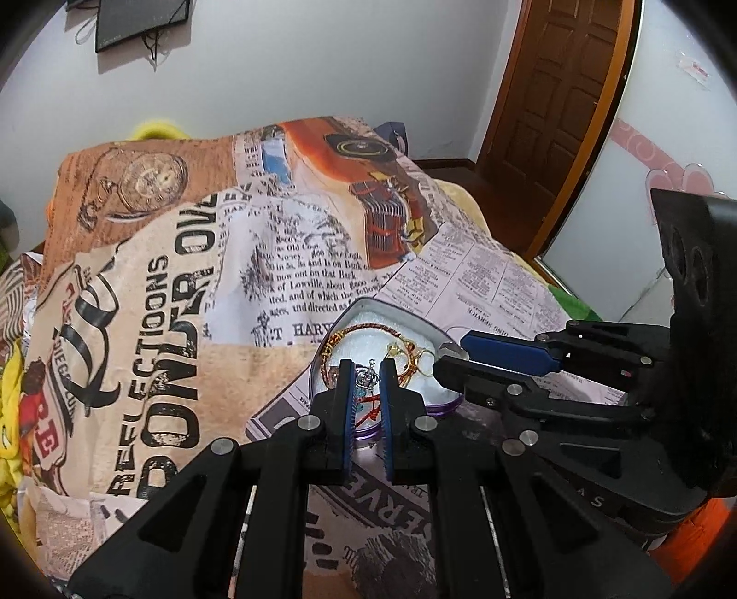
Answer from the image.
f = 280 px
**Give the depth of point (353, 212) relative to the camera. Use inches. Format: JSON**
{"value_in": 12.1}

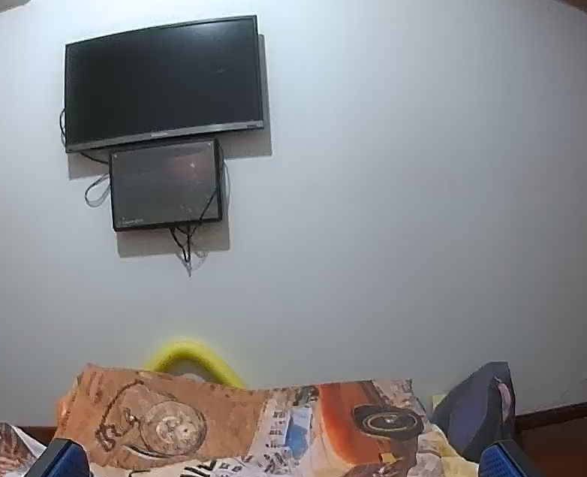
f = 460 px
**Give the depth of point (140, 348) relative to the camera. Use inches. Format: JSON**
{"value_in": 64.9}

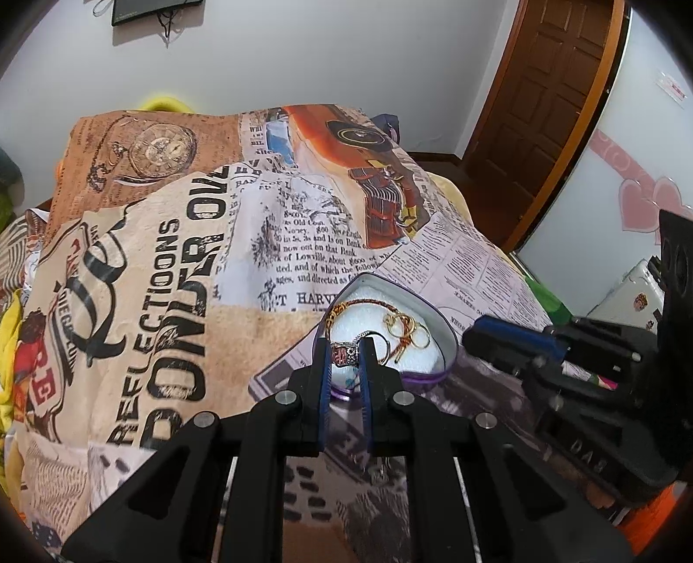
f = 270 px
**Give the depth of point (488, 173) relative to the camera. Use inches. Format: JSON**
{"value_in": 67.5}

